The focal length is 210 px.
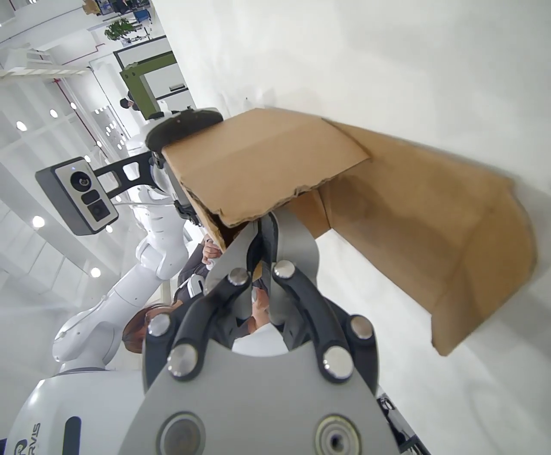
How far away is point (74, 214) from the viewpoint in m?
0.164

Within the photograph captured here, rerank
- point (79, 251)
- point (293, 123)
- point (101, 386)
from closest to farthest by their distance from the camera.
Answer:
1. point (293, 123)
2. point (101, 386)
3. point (79, 251)

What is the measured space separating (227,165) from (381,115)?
7.0 centimetres

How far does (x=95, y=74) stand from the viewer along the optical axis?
4982 millimetres

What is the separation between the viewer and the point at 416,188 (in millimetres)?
72

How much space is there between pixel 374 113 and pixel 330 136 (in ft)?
0.083

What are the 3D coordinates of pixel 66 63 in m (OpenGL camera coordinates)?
(-5.106, 3.804, -4.701)

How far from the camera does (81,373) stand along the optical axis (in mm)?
358

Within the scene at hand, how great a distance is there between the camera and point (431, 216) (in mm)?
71

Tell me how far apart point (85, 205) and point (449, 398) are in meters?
0.297

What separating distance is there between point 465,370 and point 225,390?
0.384 ft

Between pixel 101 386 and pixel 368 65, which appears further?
pixel 101 386

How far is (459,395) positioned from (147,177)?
32.3 cm

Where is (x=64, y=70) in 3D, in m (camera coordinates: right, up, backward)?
(-5.104, 3.570, -4.652)

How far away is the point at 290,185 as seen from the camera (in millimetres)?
87

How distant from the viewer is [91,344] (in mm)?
446

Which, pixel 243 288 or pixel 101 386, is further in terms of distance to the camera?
pixel 101 386

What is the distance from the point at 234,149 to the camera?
0.110m

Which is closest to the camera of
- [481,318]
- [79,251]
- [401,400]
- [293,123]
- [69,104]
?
[481,318]

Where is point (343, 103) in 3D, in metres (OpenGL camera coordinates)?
(0.032, 0.047, -0.085)

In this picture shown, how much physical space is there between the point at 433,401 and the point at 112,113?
302.19 inches

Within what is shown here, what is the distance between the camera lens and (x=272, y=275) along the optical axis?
0.256ft

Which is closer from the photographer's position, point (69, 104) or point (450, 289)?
point (450, 289)
